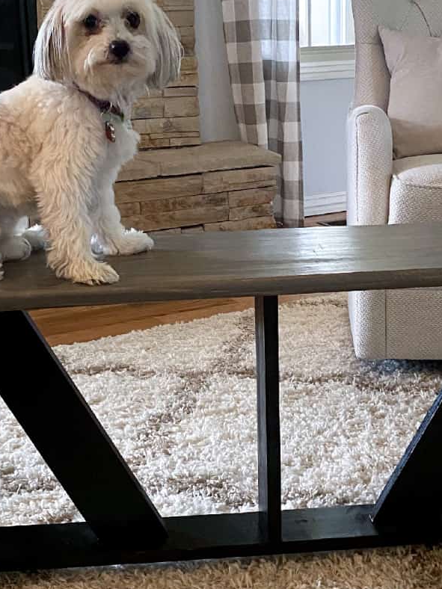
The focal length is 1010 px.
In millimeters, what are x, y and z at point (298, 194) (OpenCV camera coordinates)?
(324, -414, 4224)

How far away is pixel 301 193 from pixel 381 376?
6.27ft

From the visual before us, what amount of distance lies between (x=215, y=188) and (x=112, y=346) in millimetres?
1155

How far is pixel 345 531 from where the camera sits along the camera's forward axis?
5.17 ft

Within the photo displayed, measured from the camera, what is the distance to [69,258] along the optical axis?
4.81ft

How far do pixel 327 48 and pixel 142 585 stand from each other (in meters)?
3.49

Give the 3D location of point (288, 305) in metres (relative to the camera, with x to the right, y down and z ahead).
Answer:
(0.21, 0.03, 3.14)

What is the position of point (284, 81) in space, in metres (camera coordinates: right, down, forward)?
(0.26, -0.86, 4.13)

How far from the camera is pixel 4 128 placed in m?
1.53

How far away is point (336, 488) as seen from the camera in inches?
72.1

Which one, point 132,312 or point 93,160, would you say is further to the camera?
point 132,312

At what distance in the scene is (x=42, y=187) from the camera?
59.3 inches

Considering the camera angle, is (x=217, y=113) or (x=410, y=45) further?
(x=217, y=113)

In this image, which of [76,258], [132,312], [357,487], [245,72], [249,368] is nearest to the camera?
[76,258]

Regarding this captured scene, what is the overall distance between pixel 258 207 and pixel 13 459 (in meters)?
2.04

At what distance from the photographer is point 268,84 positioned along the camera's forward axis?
417 centimetres

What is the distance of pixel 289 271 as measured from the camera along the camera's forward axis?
141 cm

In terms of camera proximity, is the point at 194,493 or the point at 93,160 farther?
the point at 194,493

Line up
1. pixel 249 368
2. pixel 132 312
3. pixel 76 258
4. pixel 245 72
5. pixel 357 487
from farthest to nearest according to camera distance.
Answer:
pixel 245 72
pixel 132 312
pixel 249 368
pixel 357 487
pixel 76 258

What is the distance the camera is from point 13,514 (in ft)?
5.76

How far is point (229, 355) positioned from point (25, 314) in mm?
1195

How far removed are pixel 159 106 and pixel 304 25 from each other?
1001 mm

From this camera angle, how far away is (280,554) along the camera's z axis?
155cm
